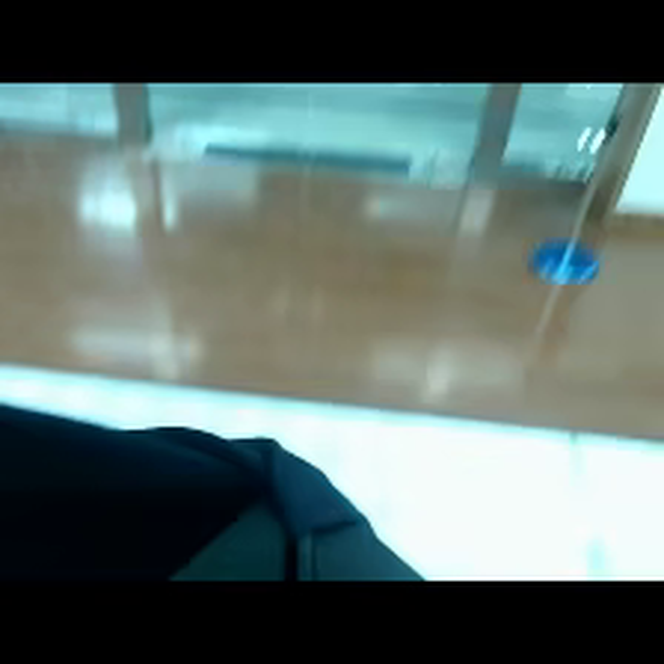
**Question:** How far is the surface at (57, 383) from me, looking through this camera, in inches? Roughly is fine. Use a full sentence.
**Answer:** The surface at (57, 383) is at a depth of 37 inches.

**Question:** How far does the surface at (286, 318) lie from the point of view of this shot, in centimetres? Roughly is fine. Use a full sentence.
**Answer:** Measured from the camera, the surface at (286, 318) is 104 centimetres away.

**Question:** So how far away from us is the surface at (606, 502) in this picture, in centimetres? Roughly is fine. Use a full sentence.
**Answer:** The z-distance from the camera to the surface at (606, 502) is 83 centimetres.

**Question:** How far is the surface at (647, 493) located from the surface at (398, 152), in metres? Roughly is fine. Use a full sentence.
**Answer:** The estimated distance from the surface at (398, 152) to the surface at (647, 493) is 0.84 metres.

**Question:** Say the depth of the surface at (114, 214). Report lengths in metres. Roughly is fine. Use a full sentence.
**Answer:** The surface at (114, 214) appears at a camera distance of 1.22 metres.

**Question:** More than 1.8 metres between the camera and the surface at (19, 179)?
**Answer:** No

